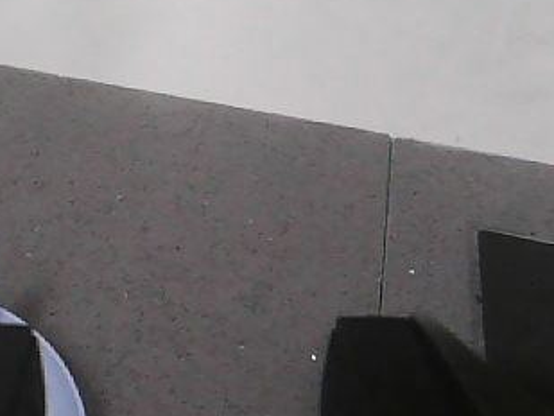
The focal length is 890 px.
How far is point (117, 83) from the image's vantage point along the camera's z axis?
71.3cm

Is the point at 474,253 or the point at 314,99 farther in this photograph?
the point at 314,99

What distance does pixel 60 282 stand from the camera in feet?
1.739

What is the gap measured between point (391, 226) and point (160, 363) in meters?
0.200

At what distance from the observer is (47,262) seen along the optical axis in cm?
54.2

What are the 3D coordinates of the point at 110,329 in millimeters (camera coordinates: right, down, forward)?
(-95, 69, 506)

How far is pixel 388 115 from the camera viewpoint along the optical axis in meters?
0.695

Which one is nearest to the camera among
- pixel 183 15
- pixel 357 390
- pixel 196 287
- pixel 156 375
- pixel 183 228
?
pixel 357 390

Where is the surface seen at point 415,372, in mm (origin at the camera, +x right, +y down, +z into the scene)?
(15, 18, 103)

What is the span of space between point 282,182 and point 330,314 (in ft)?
0.423

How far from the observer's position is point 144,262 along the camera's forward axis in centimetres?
55.4

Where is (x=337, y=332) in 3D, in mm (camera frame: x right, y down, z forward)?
(7, 15, 113)

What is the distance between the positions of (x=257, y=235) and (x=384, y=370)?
48.5 cm

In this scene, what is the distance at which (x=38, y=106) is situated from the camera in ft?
2.217

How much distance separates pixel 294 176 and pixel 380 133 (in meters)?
0.096

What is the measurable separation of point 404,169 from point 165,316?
23.7 cm

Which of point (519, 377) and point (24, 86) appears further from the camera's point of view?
point (24, 86)

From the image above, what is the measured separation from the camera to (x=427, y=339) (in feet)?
0.353

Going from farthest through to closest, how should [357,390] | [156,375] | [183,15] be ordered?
[183,15]
[156,375]
[357,390]

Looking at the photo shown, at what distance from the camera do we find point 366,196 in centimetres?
63.6

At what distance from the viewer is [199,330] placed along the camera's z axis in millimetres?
515

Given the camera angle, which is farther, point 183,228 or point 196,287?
point 183,228

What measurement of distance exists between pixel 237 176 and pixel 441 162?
15.8 centimetres
